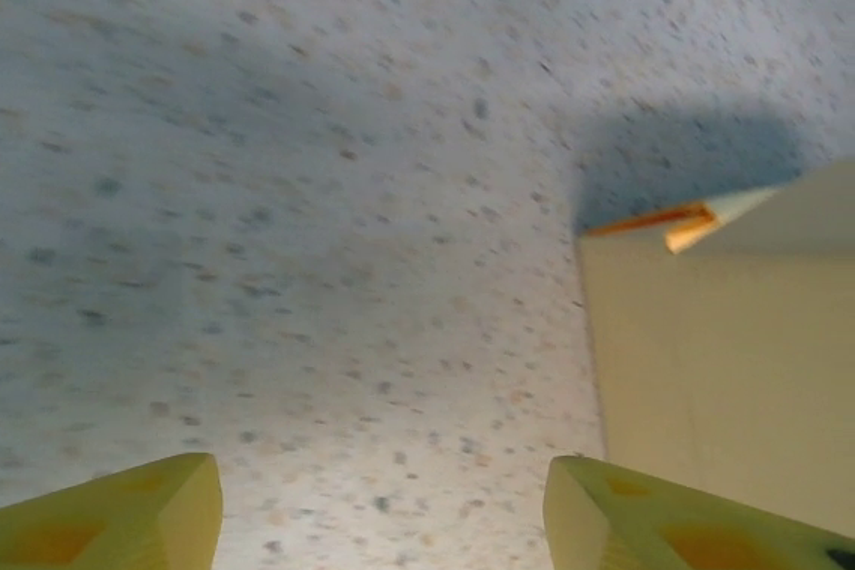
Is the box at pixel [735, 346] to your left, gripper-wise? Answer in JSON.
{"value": false}
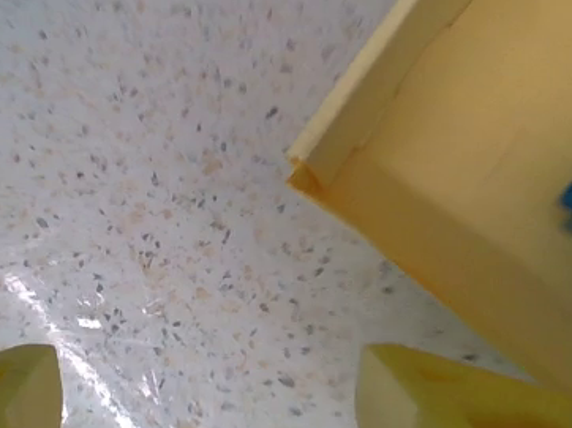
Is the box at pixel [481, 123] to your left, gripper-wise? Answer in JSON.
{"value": false}
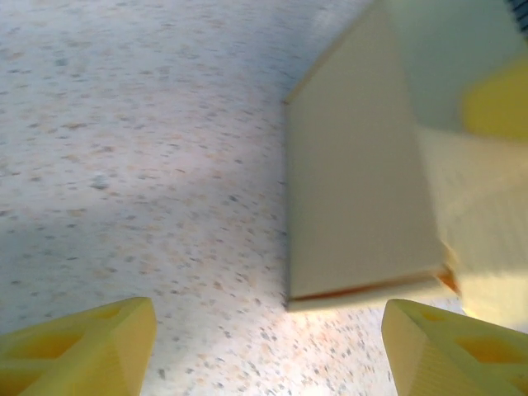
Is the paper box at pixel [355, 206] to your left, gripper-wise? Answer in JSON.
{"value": false}
